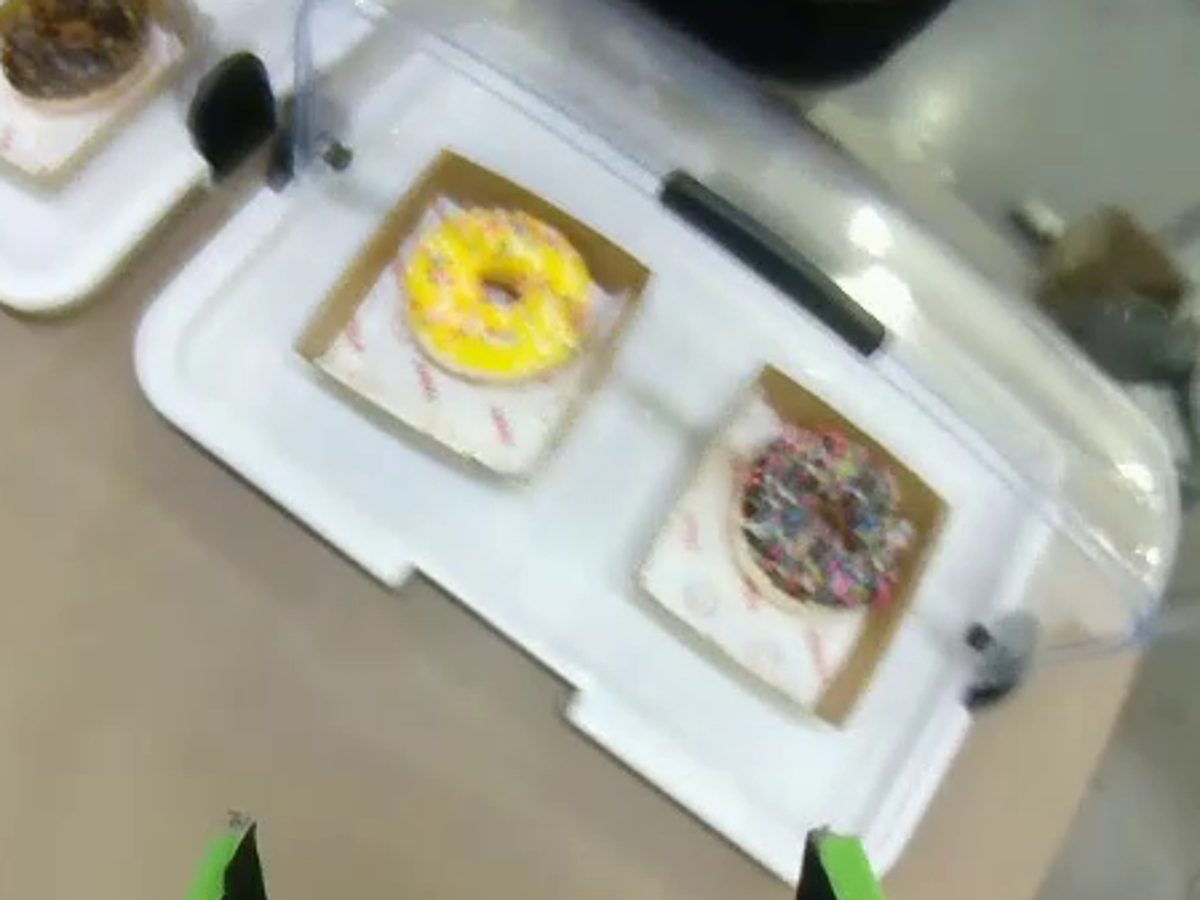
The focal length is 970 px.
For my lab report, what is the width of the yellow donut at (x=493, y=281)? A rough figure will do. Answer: approximately 0.09 metres
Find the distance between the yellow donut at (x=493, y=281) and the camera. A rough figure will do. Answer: approximately 0.48 metres
